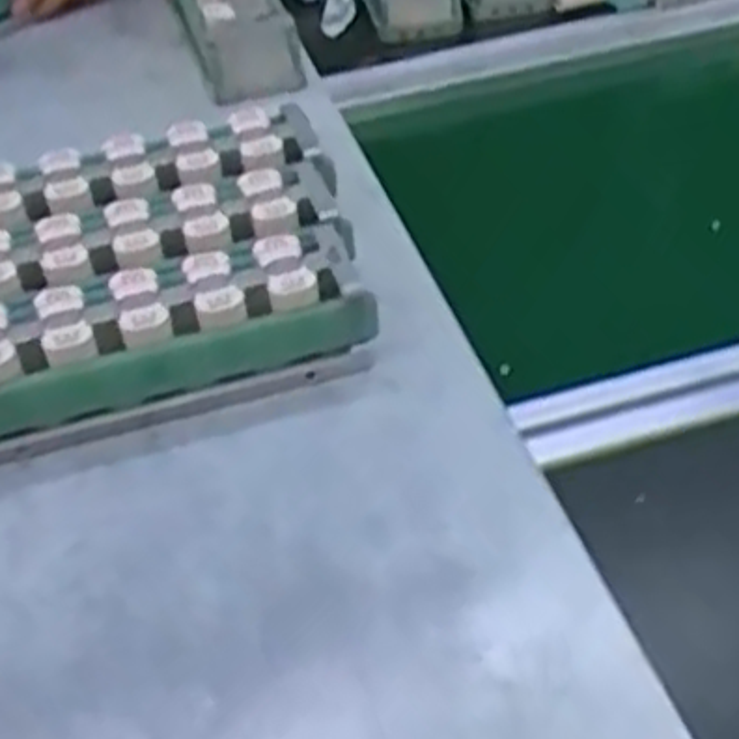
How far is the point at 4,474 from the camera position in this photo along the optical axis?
55.1 cm

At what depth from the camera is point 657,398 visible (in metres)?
0.59

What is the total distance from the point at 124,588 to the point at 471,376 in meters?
0.18

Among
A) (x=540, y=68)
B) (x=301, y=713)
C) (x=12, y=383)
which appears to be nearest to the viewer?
(x=301, y=713)

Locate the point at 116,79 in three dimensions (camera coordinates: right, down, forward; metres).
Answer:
(-0.165, -0.188, 0.834)

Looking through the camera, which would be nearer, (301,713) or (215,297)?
(301,713)

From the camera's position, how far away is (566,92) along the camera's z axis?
2.954 feet

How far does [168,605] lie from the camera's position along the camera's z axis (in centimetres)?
48.7

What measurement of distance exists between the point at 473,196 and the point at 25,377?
1.395 ft

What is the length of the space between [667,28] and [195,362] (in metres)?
0.53

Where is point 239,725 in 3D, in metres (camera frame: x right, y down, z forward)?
(-0.047, 0.128, 0.445)

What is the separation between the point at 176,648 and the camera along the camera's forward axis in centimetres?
46.9

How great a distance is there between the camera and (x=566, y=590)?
48.1 cm

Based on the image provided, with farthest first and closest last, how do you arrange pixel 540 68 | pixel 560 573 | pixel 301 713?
pixel 540 68 > pixel 560 573 > pixel 301 713

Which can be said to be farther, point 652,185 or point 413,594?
point 652,185

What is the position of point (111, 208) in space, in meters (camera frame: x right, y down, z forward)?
(-0.130, -0.081, 0.641)

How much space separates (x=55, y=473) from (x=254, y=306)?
115 mm

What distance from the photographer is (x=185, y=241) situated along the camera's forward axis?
0.61 m

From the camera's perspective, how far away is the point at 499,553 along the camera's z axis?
500 millimetres

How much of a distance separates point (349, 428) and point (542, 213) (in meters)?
0.42

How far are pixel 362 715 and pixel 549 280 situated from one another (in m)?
0.56

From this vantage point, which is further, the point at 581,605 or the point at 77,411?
the point at 77,411

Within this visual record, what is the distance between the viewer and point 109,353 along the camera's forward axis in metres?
0.55
